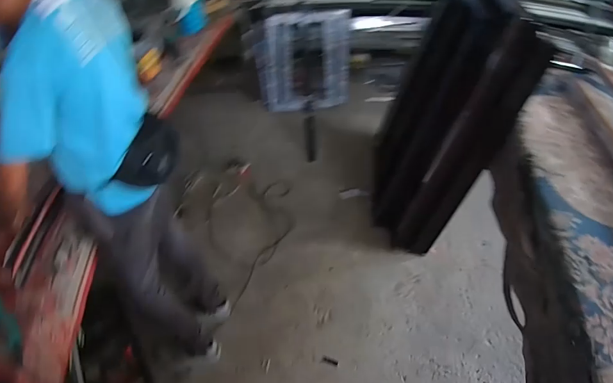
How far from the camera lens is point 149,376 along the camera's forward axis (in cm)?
137.0

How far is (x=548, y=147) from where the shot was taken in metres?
1.030

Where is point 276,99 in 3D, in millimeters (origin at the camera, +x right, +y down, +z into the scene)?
(-219, -626, 2656)

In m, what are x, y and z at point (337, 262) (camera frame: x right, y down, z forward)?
(0.131, 0.302, 1.670)

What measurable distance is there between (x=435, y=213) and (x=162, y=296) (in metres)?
1.067

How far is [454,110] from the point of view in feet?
4.207

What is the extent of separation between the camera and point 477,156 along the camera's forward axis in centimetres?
133.7

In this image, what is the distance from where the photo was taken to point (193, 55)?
5.367ft

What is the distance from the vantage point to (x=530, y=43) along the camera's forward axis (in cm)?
96.9

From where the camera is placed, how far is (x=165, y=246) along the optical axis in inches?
47.20

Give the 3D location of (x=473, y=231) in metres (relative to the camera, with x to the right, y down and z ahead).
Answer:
(0.771, 0.185, 1.719)

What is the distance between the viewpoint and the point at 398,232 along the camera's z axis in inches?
65.23

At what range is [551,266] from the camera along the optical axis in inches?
31.57
